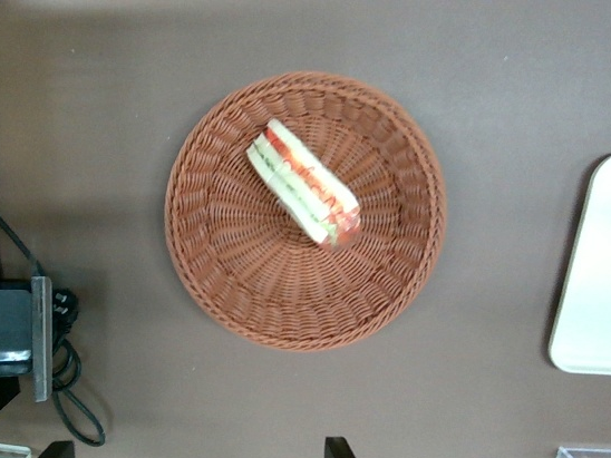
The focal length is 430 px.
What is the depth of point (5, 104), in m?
0.490
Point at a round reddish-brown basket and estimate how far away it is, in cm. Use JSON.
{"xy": [283, 292], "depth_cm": 52.0}
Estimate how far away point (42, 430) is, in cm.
61.1
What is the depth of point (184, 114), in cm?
48.3
